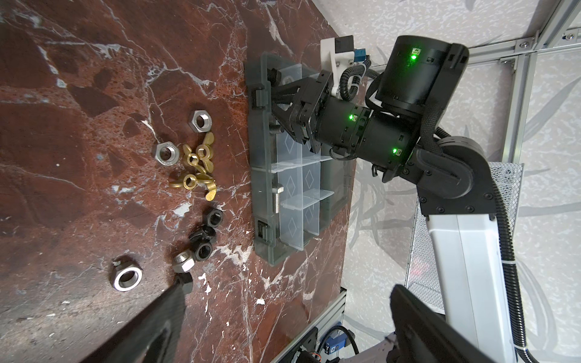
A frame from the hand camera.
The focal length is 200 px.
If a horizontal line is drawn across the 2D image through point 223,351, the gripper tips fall above it.
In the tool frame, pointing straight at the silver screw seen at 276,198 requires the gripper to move down.
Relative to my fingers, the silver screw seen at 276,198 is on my left.
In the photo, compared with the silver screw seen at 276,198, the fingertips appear lower.
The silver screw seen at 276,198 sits 33.8 cm from the camera.
